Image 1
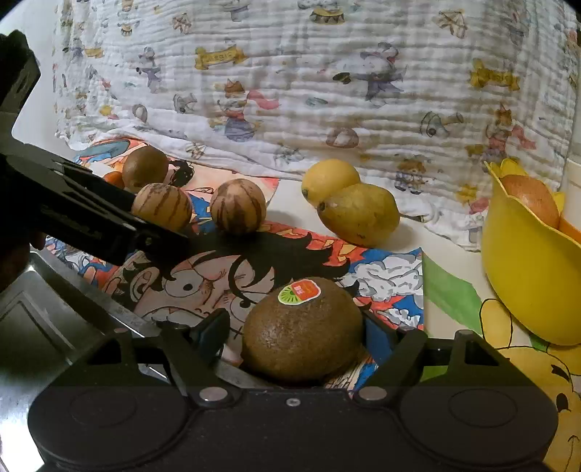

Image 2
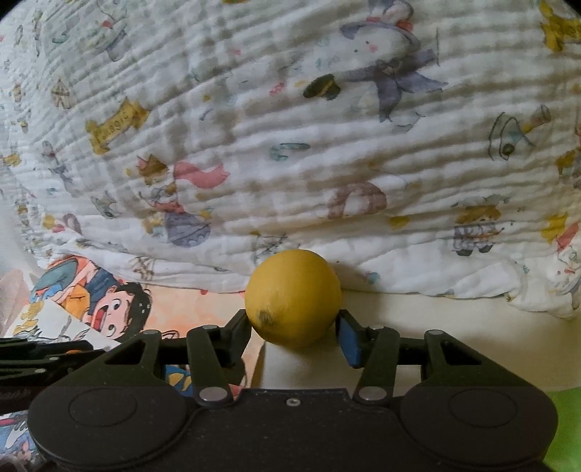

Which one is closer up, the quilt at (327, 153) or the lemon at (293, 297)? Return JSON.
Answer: {"value": "lemon"}
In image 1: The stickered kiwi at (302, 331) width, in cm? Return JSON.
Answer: {"value_cm": 6.3}
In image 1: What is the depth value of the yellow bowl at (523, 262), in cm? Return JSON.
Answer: {"value_cm": 15.0}
